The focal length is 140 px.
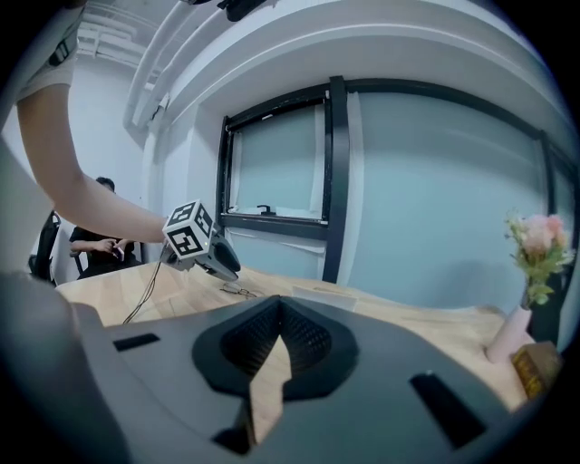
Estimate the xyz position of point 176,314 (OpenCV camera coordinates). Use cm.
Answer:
(-26.8, 20.2, 24.9)

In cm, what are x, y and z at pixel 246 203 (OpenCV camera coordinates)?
(-30.4, -21.5, 102.4)

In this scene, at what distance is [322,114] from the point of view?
0.67 meters

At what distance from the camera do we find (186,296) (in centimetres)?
31.6

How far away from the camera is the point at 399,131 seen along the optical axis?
0.50m

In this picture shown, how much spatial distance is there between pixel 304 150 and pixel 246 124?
52.2cm

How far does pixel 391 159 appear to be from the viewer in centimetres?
55.1

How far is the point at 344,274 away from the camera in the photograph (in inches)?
28.76

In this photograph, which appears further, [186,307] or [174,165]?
[174,165]

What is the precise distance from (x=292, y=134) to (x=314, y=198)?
1.505 feet

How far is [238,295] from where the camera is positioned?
354mm

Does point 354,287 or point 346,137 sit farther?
point 354,287

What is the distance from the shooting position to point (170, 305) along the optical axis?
10.59 inches

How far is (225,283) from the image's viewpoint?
407 millimetres

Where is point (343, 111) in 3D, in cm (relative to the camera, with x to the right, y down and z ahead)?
(28.7, -60.9, 53.0)

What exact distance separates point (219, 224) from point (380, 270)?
118.6cm

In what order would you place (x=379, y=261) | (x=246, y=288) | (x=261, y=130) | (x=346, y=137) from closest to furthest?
1. (x=246, y=288)
2. (x=346, y=137)
3. (x=379, y=261)
4. (x=261, y=130)

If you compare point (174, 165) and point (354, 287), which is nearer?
point (354, 287)

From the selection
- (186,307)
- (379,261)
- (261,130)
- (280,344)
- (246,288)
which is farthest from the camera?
(261,130)

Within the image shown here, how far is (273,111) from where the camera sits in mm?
729

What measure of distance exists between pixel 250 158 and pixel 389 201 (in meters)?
0.97

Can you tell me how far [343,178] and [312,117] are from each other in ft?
1.61

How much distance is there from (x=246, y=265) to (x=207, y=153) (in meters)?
0.94
